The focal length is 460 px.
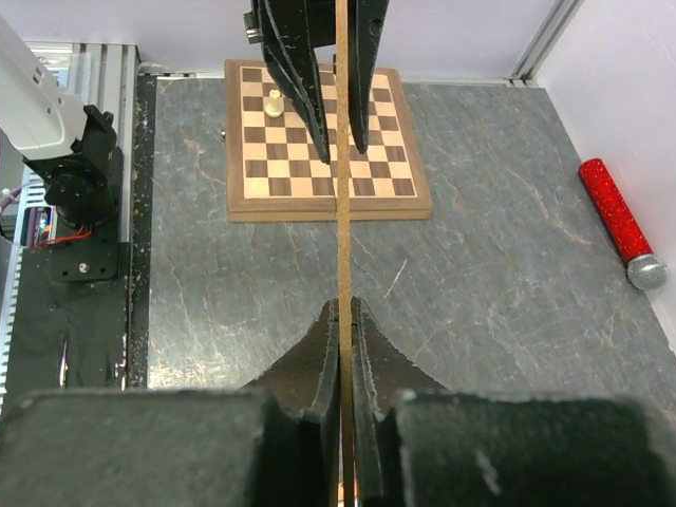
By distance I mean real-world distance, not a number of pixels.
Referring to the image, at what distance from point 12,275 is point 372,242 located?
438mm

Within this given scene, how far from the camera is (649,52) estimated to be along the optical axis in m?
0.66

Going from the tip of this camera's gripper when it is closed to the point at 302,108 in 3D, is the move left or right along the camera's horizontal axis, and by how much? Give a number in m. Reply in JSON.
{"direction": "left", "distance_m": 0.025}

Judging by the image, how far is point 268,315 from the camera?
0.56 m

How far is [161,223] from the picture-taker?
59.8cm

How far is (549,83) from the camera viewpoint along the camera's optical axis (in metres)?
0.86

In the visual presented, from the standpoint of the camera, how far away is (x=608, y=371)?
0.60 meters

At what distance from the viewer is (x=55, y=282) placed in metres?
0.53

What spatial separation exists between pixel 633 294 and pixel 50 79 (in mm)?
780

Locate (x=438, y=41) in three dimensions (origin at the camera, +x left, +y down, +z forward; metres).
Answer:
(-0.183, -0.384, 0.820)

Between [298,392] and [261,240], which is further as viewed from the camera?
[261,240]

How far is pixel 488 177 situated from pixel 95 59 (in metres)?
0.64

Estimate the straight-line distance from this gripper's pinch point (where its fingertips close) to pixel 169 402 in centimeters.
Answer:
11.7

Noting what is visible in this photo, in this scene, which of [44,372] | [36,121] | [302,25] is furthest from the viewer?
[44,372]

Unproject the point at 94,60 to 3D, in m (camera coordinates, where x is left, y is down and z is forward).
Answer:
(0.373, -0.295, 0.705)

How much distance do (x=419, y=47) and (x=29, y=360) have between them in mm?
760

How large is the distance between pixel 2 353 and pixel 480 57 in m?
0.88

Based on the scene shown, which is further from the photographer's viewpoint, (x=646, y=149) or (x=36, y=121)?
(x=646, y=149)

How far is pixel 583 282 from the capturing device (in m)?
0.66

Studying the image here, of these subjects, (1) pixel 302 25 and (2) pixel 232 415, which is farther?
(1) pixel 302 25

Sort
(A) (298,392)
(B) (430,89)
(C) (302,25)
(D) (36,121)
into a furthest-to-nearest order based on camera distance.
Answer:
(B) (430,89) → (D) (36,121) → (C) (302,25) → (A) (298,392)

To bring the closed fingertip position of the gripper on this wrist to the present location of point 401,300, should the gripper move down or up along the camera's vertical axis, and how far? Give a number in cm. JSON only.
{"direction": "down", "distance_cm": 4.4}

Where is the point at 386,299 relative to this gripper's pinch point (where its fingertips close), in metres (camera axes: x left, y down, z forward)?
(-0.060, 0.043, 0.448)

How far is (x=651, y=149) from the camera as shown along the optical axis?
2.180ft

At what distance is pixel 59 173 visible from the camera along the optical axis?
0.47 metres

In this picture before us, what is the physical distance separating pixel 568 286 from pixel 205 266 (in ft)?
1.68

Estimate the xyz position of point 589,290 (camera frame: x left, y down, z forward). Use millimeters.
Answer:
(-371, 55, 658)
